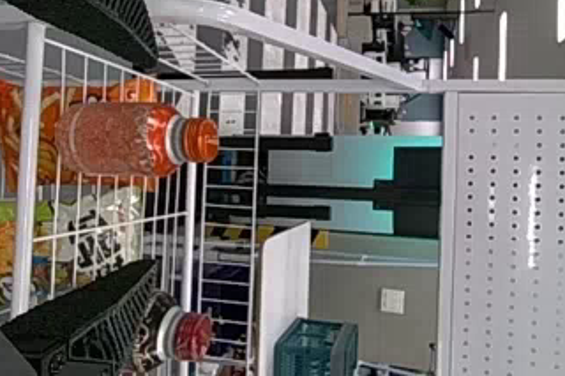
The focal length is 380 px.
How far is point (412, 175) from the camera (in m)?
1.401
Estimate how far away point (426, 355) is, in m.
1.991
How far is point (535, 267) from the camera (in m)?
0.449
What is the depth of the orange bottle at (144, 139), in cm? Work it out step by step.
Real size ≈ 13.4 cm
Edge pixels: (57, 139), (218, 139)
Size in pixels = 218 − 57 = 161 px
Distance = focal length × real size ÷ size in pixels = 380 × 13.4 ÷ 161 = 31.6 cm
